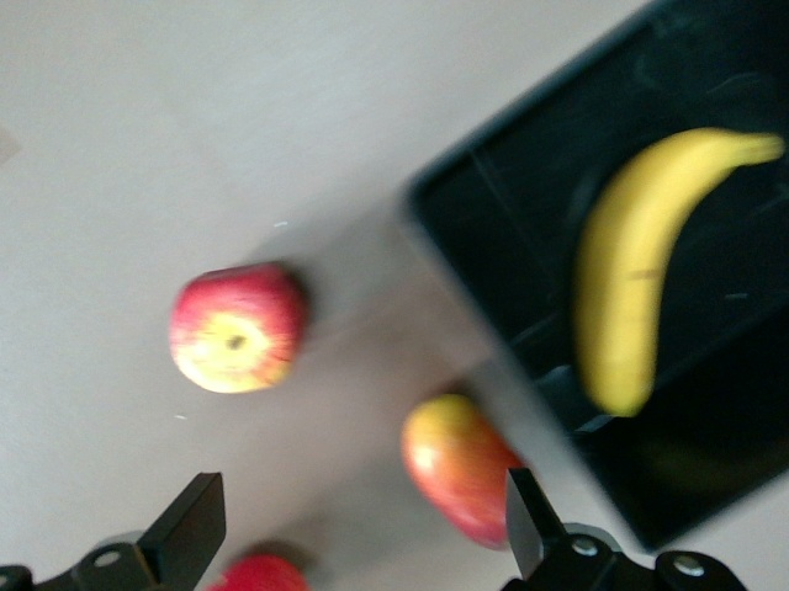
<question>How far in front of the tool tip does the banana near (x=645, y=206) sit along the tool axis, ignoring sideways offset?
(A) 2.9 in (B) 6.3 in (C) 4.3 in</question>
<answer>(C) 4.3 in</answer>
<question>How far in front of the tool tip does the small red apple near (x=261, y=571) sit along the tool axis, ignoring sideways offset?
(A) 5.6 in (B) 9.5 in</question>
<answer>(A) 5.6 in</answer>
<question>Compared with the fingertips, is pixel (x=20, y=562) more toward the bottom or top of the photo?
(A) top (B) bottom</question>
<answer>(B) bottom</answer>
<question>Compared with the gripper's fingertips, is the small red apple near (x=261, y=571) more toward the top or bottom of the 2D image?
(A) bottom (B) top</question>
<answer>(A) bottom</answer>
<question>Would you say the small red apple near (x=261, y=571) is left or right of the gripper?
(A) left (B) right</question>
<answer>(A) left</answer>
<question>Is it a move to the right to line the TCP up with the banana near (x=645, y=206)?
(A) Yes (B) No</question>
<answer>(A) Yes</answer>
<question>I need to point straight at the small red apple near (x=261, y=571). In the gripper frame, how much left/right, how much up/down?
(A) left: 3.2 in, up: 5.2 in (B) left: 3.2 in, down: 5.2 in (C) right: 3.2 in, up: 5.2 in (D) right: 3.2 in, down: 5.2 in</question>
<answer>(B) left: 3.2 in, down: 5.2 in</answer>
